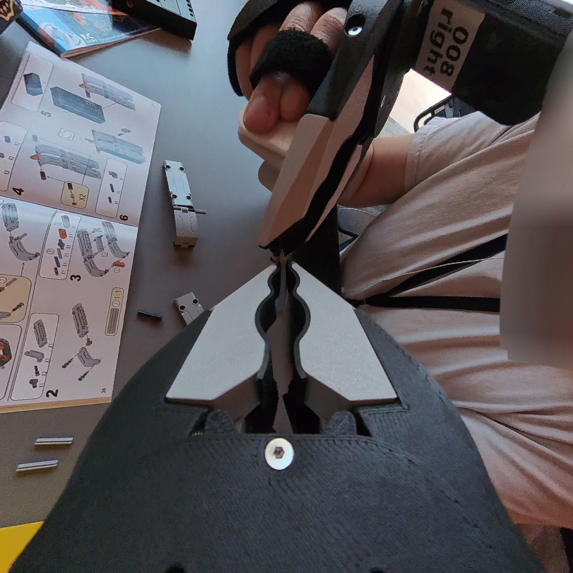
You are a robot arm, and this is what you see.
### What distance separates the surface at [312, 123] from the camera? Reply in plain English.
Somewhere near 109 millimetres.

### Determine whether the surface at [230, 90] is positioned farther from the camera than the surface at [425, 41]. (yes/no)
Yes.

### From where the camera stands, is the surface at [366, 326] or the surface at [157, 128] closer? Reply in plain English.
It's the surface at [366, 326].

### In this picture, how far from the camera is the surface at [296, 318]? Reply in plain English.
That's 109 millimetres.

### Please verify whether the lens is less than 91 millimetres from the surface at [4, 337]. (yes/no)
No.

